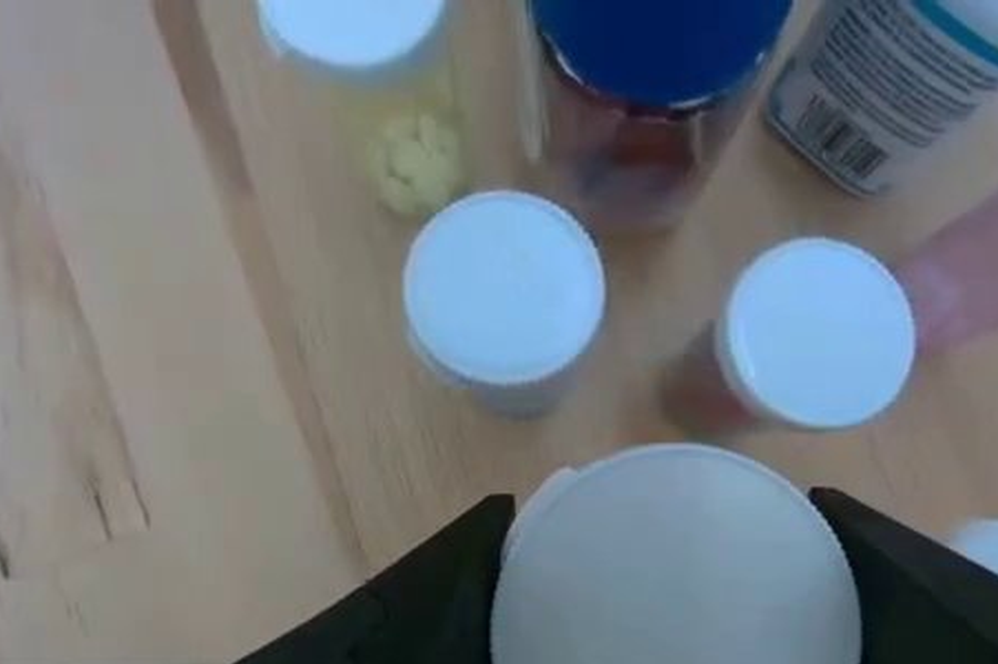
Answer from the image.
Looking at the picture, what's the actual width of the white cap at [815, 341]? A rough figure will do.

Approx. 3 cm.

